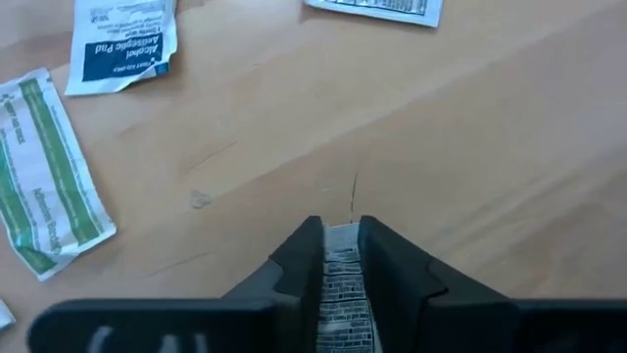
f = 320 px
> depth from camera for pixel (62, 104)
Roughly is fine. Don't use digits.
twelve centimetres
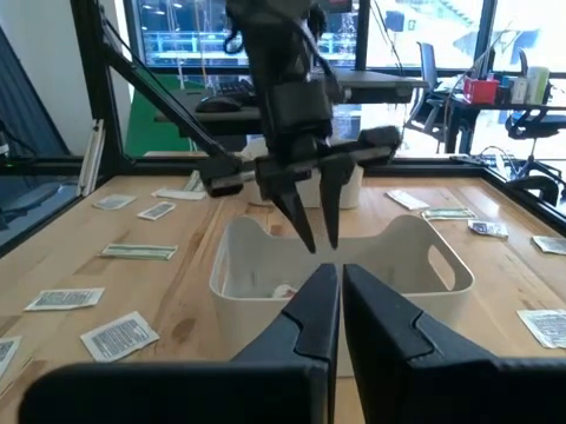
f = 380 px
> depth from camera for pixel (504, 307)
Roughly is fine. Don't use digits.
thirty-seven centimetres
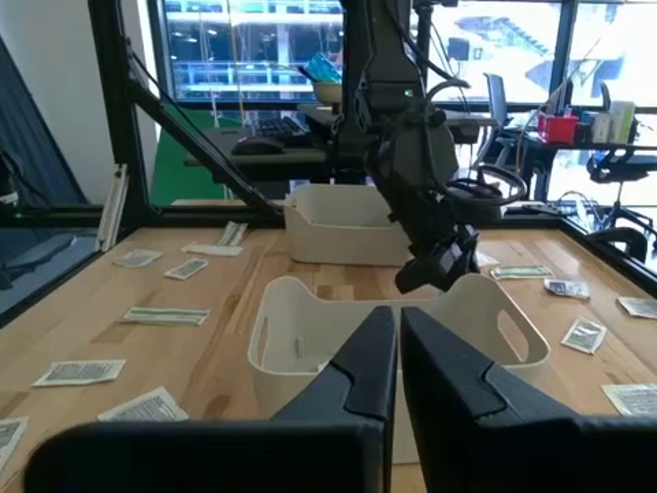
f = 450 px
> depth from camera for pixel (639, 275)
Roughly is fine. Don't use digits.
fifty-four centimetres
